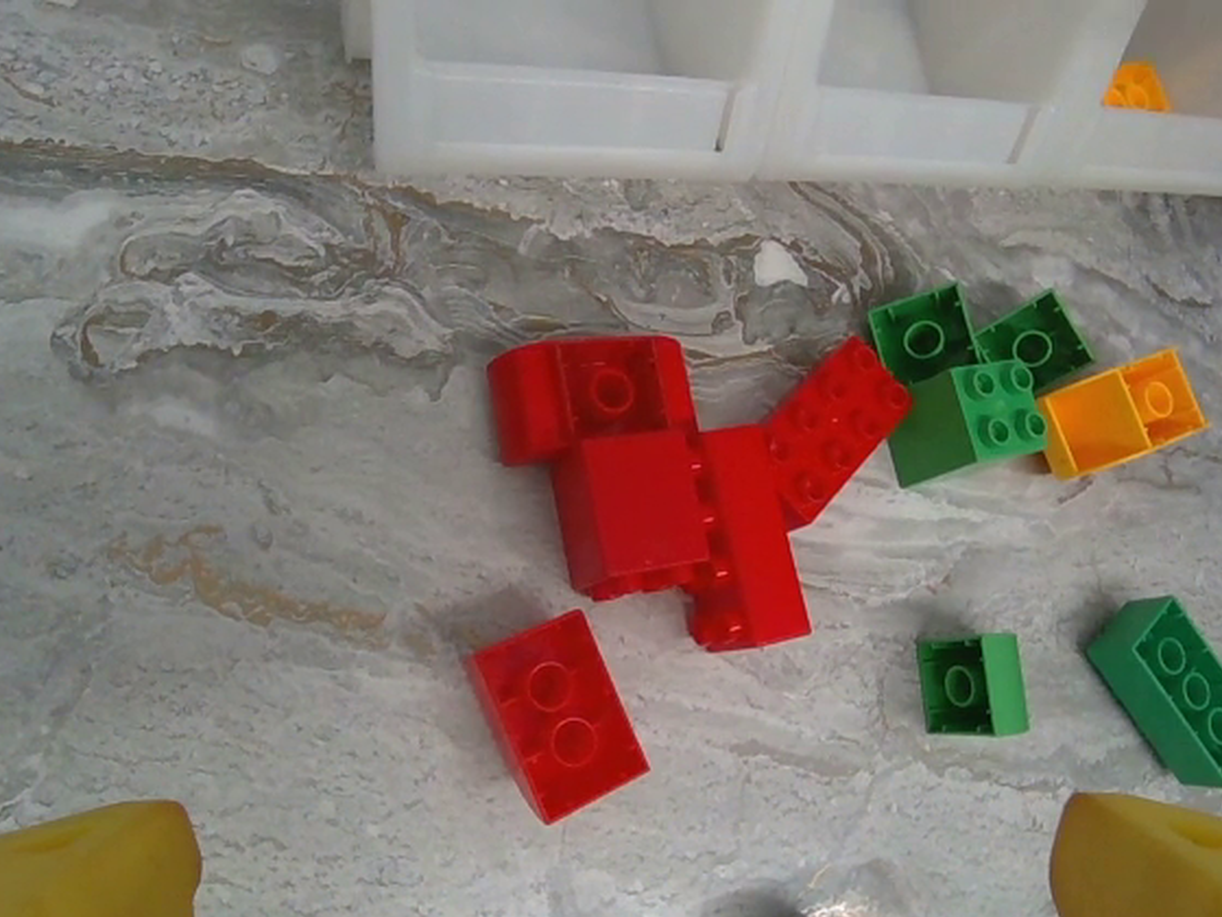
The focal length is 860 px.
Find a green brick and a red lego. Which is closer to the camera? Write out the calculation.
Green brick: pixel (1172, 686), depth ≈ 30.6 cm
Red lego: pixel (542, 682), depth ≈ 22.9 cm
Comparison: 22.9 < 30.6
Closer: red lego
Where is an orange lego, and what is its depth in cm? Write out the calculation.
Pixel: (1124, 413)
Edge pixels: (1100, 373), (1134, 459)
Size in pixels = √((1134 − 1100)² + (459 − 373)²) = 92 px
True size ≈ 3.2 cm
Depth = focal length × true size / size in pixels = 860 × 3.2 / 92 = 29.9 cm
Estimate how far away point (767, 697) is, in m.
0.27
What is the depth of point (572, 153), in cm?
24.9
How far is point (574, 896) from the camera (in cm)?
24.0
